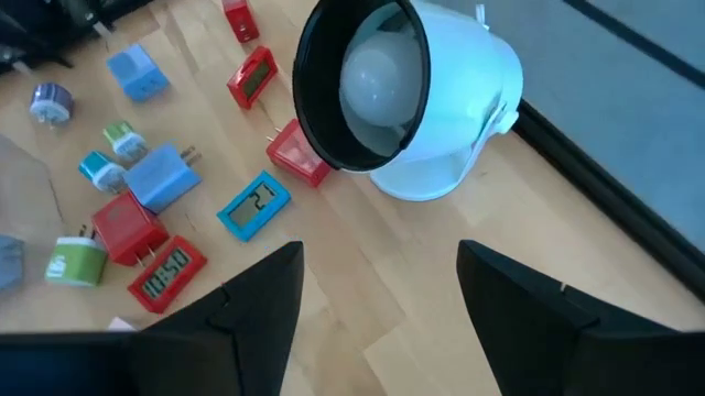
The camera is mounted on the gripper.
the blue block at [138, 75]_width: 4.4 cm
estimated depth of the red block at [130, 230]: 32.6 cm
